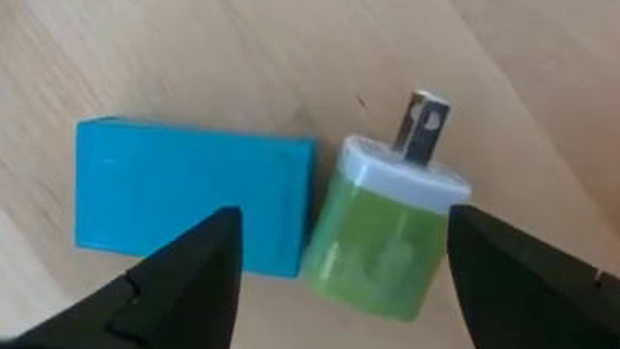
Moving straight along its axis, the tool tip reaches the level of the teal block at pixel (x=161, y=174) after 2.8 cm.
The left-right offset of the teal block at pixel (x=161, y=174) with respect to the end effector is 4.7 cm left.
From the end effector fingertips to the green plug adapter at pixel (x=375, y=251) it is 1.1 cm.
